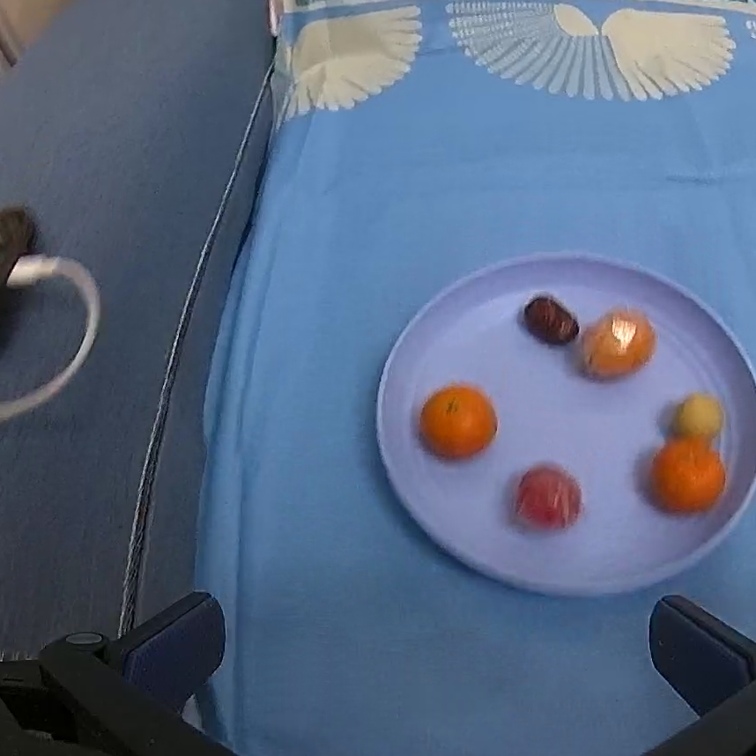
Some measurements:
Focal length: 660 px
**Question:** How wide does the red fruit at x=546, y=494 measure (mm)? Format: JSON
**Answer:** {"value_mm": 31}

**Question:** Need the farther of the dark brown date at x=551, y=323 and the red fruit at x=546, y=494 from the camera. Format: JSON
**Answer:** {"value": "dark brown date"}

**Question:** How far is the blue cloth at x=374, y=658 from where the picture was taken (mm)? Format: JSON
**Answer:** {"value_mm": 290}

